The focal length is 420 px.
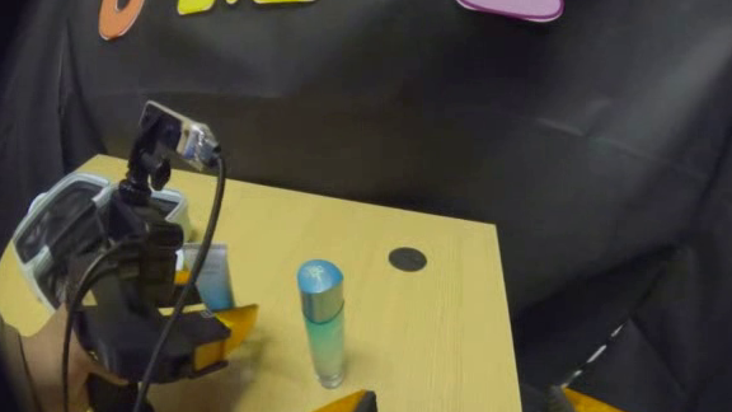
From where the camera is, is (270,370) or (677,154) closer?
(270,370)

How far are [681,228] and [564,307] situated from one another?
349mm

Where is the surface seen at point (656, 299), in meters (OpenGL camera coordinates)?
(0.664, -0.235, -0.773)

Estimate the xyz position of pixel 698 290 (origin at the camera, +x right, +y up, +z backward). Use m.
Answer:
(0.679, -0.186, -0.647)

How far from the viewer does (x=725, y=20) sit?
51.0cm

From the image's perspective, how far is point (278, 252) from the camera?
2.156 ft

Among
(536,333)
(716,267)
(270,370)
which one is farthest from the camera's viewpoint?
(536,333)

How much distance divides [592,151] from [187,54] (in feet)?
2.682

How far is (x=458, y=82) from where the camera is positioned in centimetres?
67.8

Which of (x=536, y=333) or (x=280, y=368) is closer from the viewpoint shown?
(x=280, y=368)

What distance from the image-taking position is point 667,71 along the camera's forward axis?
23.17 inches

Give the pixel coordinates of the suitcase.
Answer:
[51,216]

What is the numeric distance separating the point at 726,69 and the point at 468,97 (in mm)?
533

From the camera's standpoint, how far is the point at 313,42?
0.687 m

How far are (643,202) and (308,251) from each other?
0.660 m

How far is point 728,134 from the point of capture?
599 mm

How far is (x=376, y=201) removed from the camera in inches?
32.55

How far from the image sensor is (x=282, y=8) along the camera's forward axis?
667mm
